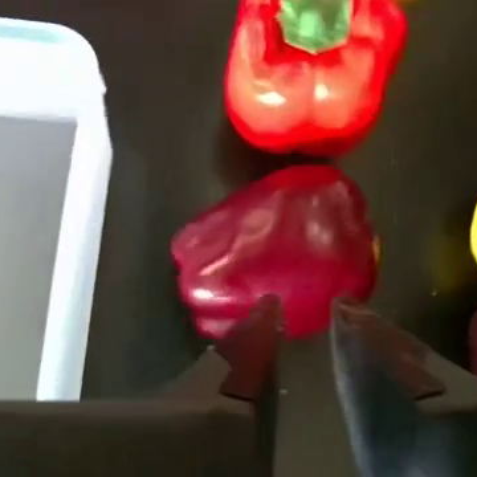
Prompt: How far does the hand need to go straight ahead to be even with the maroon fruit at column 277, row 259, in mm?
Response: About 55 mm

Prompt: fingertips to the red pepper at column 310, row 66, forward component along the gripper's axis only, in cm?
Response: About 9.2 cm

